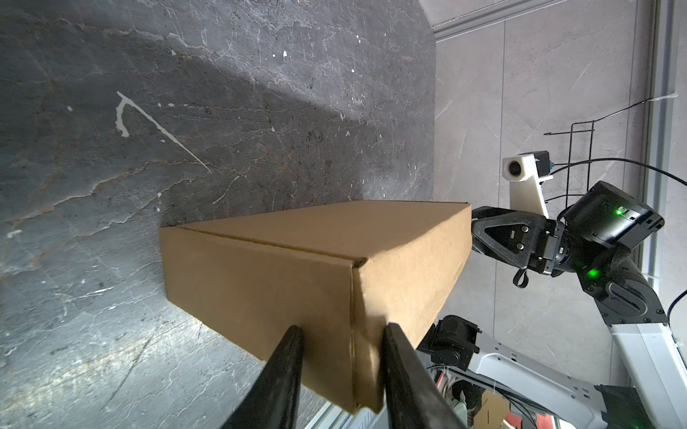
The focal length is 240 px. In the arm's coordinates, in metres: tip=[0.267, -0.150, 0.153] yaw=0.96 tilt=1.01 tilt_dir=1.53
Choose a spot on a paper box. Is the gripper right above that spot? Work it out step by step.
Paper box: at (278, 282)
Going straight down, the gripper lands at: (341, 342)
Offset right in the image ≈ -0.011 m
Offset up in the image ≈ 0.021 m
Image right, in the arm's axes = (cos(yaw), sin(yaw)) = (cos(0.96), sin(0.96)) = (0.574, 0.819)
Image up, in the arm's axes = (-sin(yaw), cos(yaw)) = (-0.819, 0.574)
Move = offset right × image right + offset up × image up = -0.011 × (0.574, 0.819) + 0.021 × (-0.819, 0.574) = (-0.024, 0.003) m
Goal = tip + move = (0.267, -0.150) + (-0.024, 0.003) = (0.243, -0.147) m
Distance to move = √((-0.024)² + 0.003²) = 0.024 m
Lined up (within 0.02 m)? 0.024 ≥ 0.02, so no
